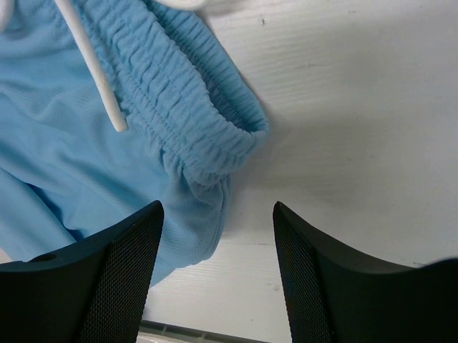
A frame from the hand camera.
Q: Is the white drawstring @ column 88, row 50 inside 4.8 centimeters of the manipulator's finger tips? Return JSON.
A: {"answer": false}
